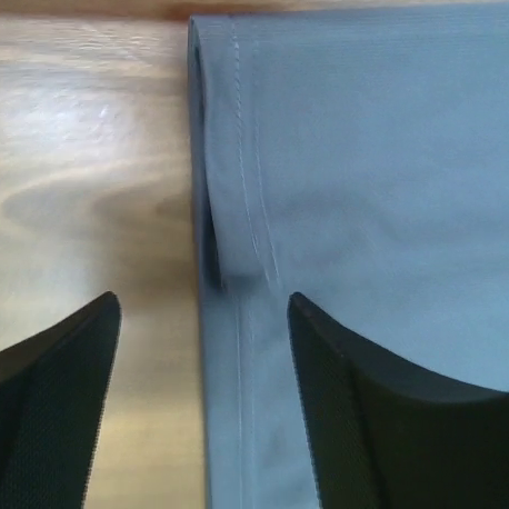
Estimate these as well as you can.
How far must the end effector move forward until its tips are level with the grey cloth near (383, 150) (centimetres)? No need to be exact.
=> 5 cm
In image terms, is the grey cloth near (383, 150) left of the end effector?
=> no
